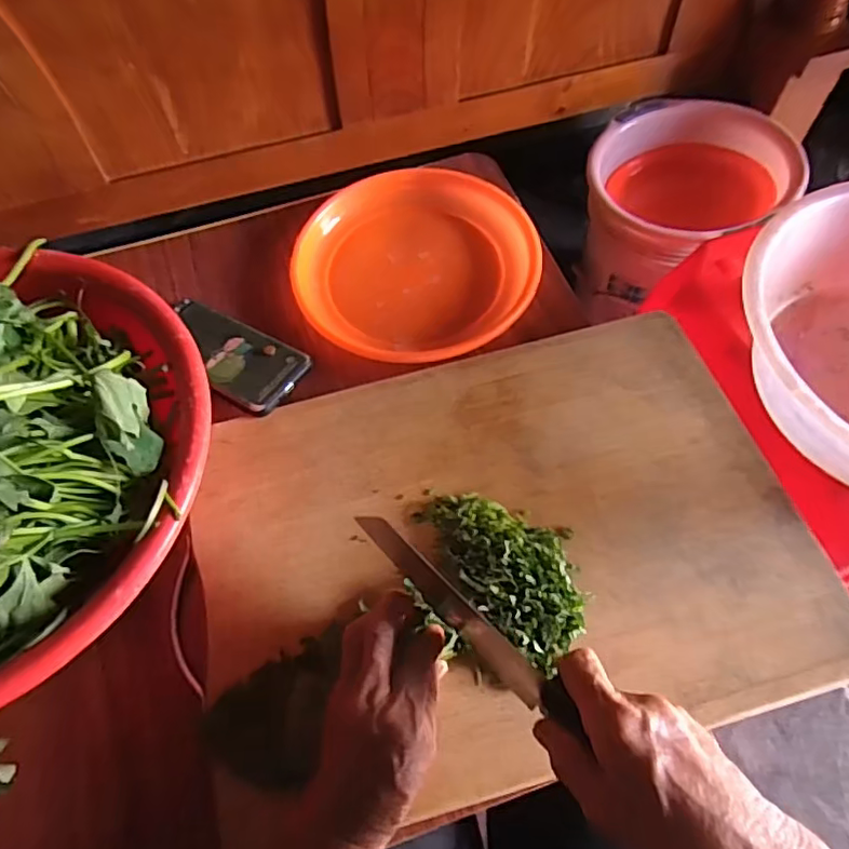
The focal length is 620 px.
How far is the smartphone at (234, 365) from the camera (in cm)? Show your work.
Opposite edges: (173, 306), (307, 373)
Actual size parallel to the image plane: about 13.2 cm
Size in pixels = sqrt((307 - 173)^2 + (373 - 306)^2) = 150 px
Distance = focal length * actual size / size in pixels = 620 * 13.2 / 150 = 54.6 cm
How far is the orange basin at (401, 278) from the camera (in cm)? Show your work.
Opposite edges: (289, 265), (543, 265)
Actual size parallel to the image plane: about 24.1 cm
Size in pixels = 543 - 289 = 254 px
Distance = focal length * actual size / size in pixels = 620 * 24.1 / 254 = 58.8 cm
